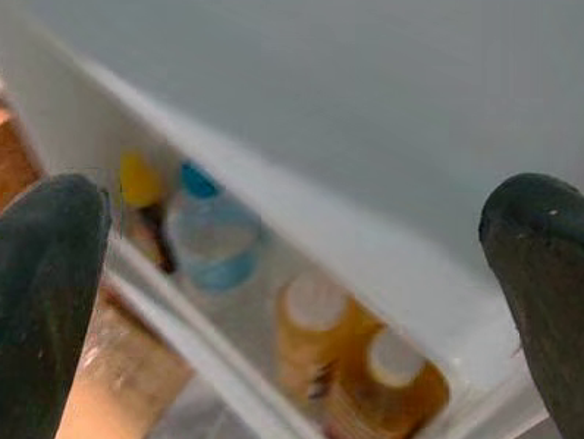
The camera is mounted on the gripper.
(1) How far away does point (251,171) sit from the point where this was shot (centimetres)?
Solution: 24.4 centimetres
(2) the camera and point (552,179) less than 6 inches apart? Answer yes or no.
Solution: yes
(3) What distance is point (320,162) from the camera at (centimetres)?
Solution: 23.9 centimetres
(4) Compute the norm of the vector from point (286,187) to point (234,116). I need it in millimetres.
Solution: 41 millimetres
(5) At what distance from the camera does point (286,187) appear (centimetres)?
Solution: 23.9 centimetres
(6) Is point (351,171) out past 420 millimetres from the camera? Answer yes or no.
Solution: no
